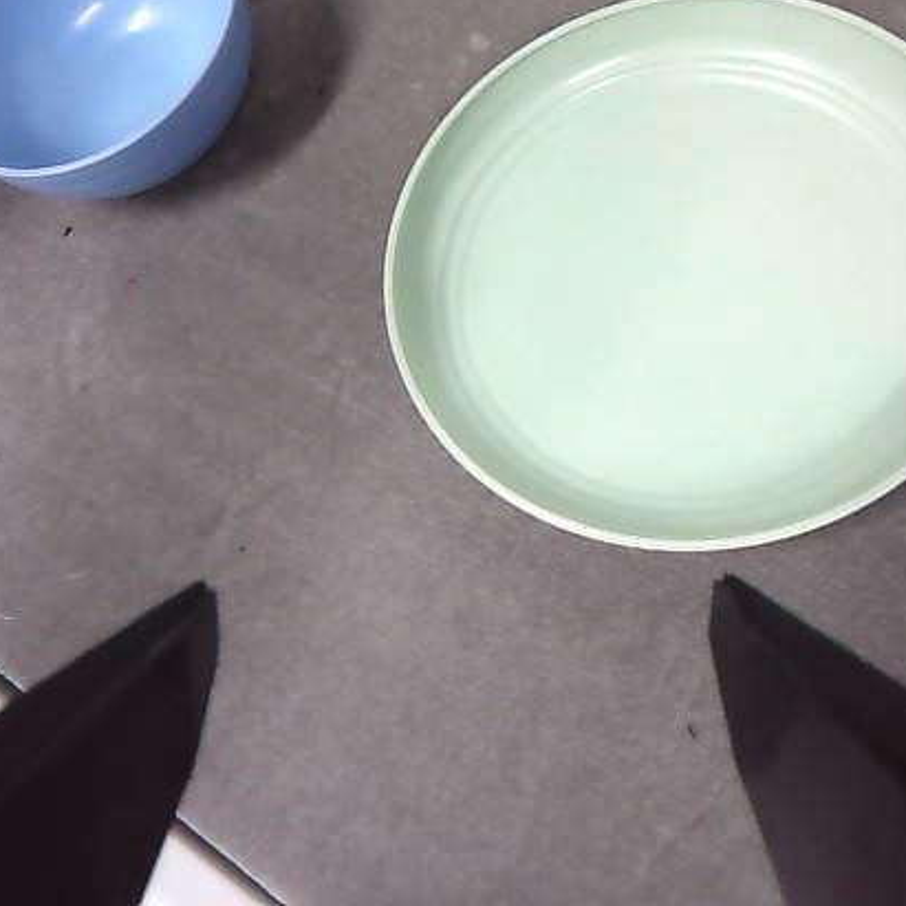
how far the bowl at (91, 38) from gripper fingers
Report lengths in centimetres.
41.1

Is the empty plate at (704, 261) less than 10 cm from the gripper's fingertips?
no

